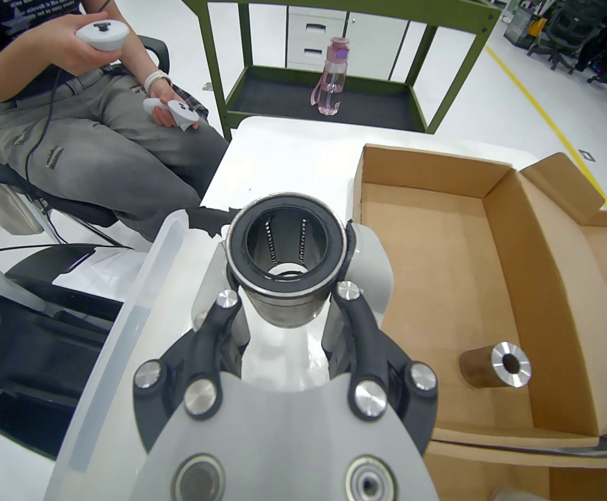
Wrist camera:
When the small steel bushing seen at (495, 364) and the black-rimmed hollow steel bearing sleeve seen at (287, 306) are compared by distance to the camera, the closer is the black-rimmed hollow steel bearing sleeve.
Judging from the image, the small steel bushing seen at (495, 364) is about six centimetres long.
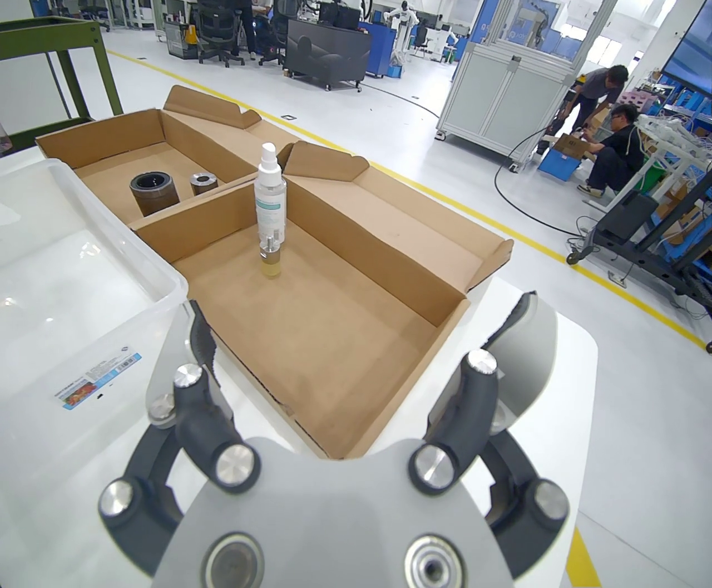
Judging from the image, the bottle seen at (269, 195) is about eleven centimetres long.
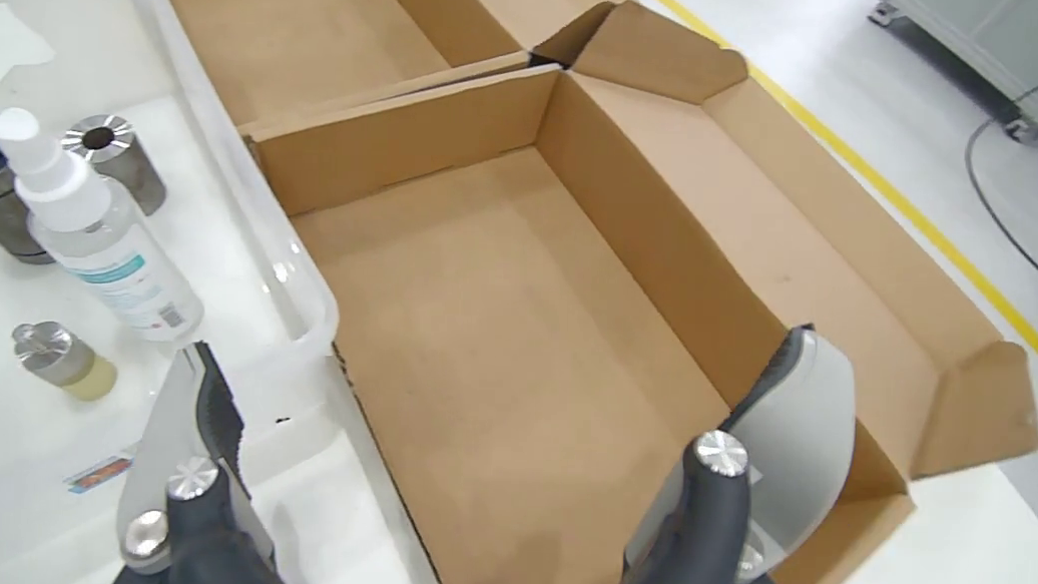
Judging from the image, the plug seen at (57, 361) is about five centimetres long.
